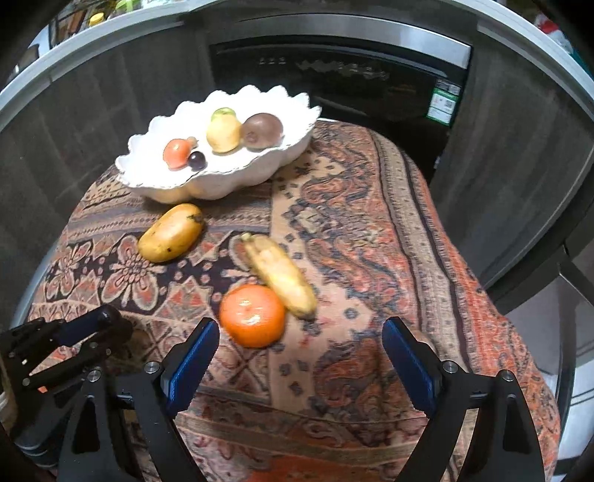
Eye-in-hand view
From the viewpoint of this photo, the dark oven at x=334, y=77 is 0.375 m away.
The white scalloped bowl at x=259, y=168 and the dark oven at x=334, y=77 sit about 0.328 m from each other.
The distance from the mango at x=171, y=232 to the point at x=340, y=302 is 0.164 m.
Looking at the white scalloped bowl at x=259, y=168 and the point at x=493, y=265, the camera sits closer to the white scalloped bowl at x=259, y=168.
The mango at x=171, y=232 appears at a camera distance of 0.193 m.
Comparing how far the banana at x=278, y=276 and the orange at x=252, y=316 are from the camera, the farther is the banana.
